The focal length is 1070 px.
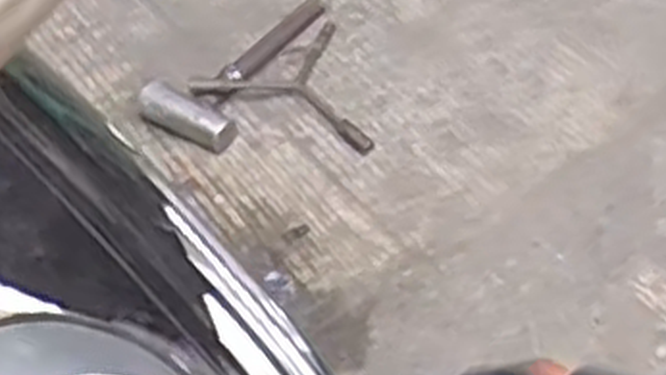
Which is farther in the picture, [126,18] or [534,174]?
[126,18]

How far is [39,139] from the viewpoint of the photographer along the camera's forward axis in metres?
0.42

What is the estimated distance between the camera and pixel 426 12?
4.751 feet

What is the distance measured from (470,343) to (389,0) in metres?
0.56

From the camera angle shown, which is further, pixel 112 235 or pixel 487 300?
pixel 487 300

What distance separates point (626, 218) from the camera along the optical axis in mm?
1224

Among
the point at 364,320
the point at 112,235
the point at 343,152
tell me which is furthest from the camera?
the point at 343,152

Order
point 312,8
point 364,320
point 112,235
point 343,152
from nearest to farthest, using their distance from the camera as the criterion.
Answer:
point 112,235 → point 364,320 → point 343,152 → point 312,8

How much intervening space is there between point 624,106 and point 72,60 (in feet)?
2.42

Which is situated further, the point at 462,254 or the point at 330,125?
the point at 330,125

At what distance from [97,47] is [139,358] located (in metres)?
1.15

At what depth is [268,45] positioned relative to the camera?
1.39 metres

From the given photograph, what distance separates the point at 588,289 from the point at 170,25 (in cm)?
69.1

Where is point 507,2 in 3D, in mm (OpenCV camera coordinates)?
(232, -246, 1442)

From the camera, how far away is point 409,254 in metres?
1.19

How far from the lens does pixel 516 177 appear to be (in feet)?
4.14

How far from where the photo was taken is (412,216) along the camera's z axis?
122.2cm

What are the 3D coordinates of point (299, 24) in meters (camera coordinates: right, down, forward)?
(-0.044, -0.214, 1.414)

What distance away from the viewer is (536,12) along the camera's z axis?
56.14 inches

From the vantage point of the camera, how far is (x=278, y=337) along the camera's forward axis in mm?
453

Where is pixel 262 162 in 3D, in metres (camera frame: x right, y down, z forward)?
(-0.084, -0.030, 1.284)

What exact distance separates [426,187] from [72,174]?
0.85 metres

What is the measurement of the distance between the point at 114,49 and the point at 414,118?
17.53 inches
